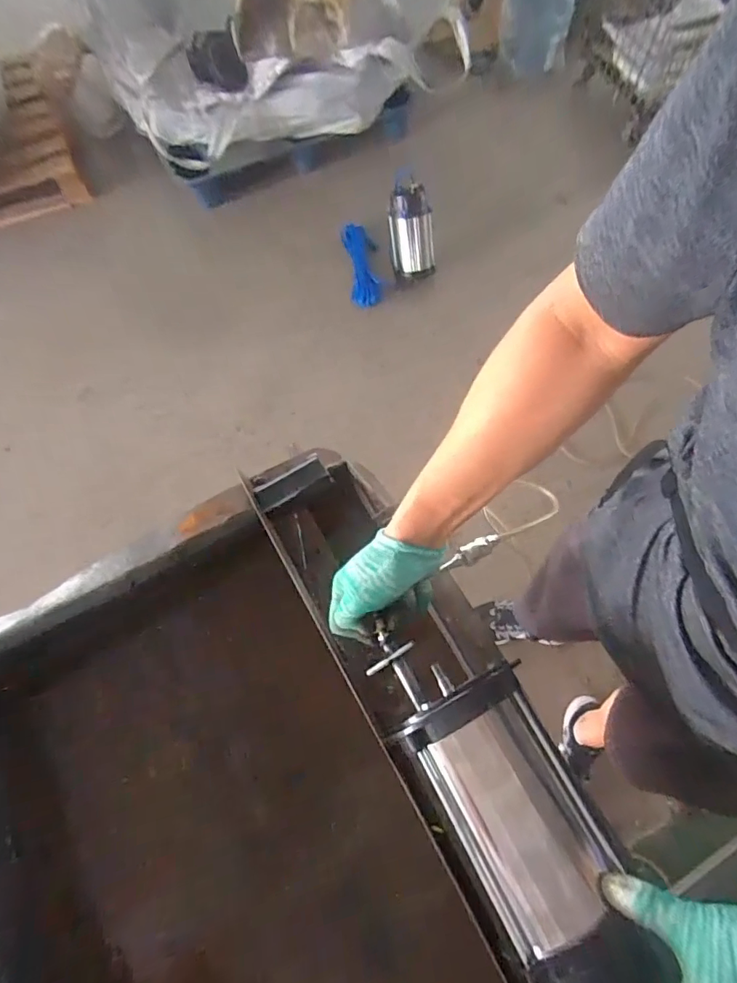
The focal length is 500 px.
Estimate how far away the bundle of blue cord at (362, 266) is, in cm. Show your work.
Edge pixels: (354, 223), (368, 308)
True span: about 30.8 cm
Span in the image = sqrt((368 - 354)^2 + (308 - 223)^2) = 86 px
Distance from the camera = focal length * true span / span in the image = 500 * 30.8 / 86 = 179.1 cm
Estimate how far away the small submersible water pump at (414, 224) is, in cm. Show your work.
Edge pixels: (407, 181), (415, 281)
True span: about 33.7 cm
Span in the image = sqrt((415 - 407)^2 + (281 - 181)^2) = 100 px
Distance from the camera = focal length * true span / span in the image = 500 * 33.7 / 100 = 168.5 cm
